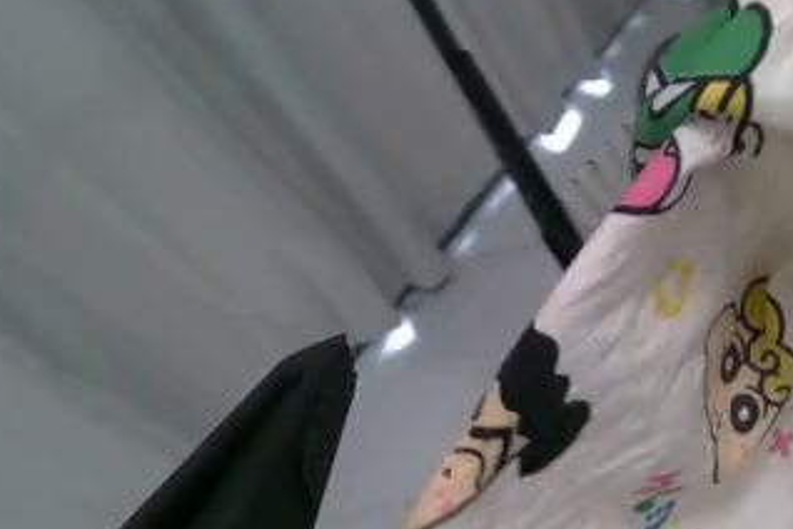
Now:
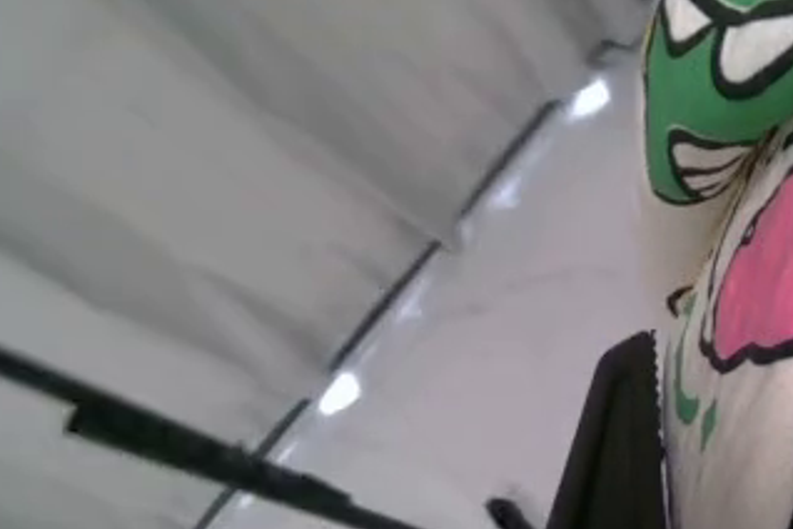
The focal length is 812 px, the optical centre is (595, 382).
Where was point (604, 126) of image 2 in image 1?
[416, 360]
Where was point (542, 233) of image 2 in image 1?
[361, 466]
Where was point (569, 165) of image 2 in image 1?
[384, 399]
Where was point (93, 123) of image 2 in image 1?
out of view
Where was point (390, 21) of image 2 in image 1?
[199, 277]
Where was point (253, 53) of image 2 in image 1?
[52, 315]
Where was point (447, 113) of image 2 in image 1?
[259, 358]
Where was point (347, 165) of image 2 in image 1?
[154, 416]
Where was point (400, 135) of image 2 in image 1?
[210, 383]
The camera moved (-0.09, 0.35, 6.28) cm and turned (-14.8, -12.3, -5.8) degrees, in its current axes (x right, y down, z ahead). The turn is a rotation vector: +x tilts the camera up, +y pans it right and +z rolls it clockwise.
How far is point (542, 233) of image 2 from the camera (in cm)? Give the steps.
Same point in image 1: (361, 466)
Lens distortion: small
Corrected for the turn = (361, 466) rotated by (14.8, 12.3, 5.8) degrees = (544, 240)
Shift in y = 240 - 233 = 7 px, too small to triangulate
Depth by eye ≈ 154.7 cm
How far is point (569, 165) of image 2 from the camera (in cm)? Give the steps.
Same point in image 1: (384, 399)
Lens distortion: small
Corrected for the turn = (384, 399) rotated by (14.8, 12.3, 5.8) degrees = (570, 175)
Shift in y = 175 - 165 = 10 px
Pixels from centre = 175 - 382 = -207 px
Depth = (focal length · move down - pixels from centre · move ahead) / shift = (812 · 0.35 - (-207) · 6.28) / 10 = (284.2 - (-1299.96)) / 10 = 1584.16 / 10 = 158.4 cm
